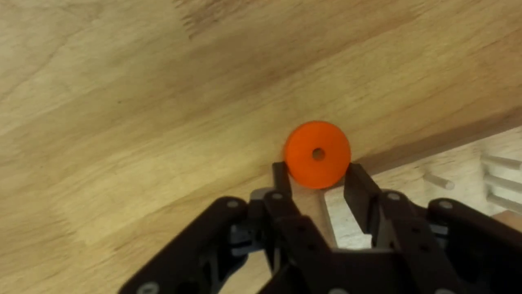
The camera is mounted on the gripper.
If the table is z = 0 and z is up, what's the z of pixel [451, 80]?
0.0 cm
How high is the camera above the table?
17.9 cm
